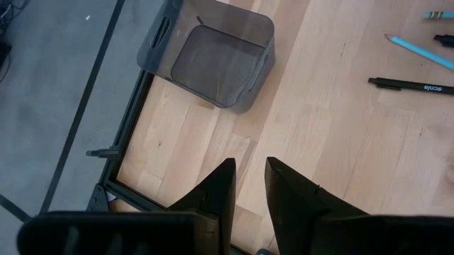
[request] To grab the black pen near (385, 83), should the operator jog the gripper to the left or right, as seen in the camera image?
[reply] Right.
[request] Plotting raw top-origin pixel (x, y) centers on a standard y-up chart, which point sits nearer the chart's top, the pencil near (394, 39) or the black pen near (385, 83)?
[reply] The black pen.
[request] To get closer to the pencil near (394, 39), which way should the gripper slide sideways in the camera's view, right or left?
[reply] Right.
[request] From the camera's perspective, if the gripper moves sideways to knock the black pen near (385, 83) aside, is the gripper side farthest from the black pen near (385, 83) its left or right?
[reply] Left.
